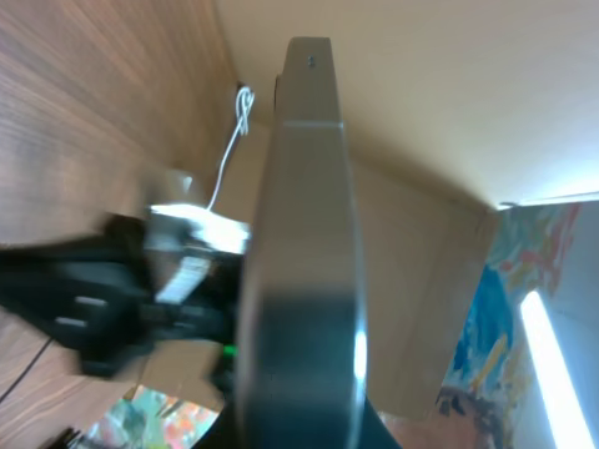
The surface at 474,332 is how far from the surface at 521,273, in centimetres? About 50.8 cm.
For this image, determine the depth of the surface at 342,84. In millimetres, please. Its depth is about 711 mm.
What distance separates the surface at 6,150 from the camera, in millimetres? 312 mm, roughly.
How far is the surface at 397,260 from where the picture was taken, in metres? The camera is 1.120 m from the surface at 397,260.
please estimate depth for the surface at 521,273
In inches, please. Its depth is about 105.9 in.
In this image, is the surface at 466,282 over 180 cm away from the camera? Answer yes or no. no
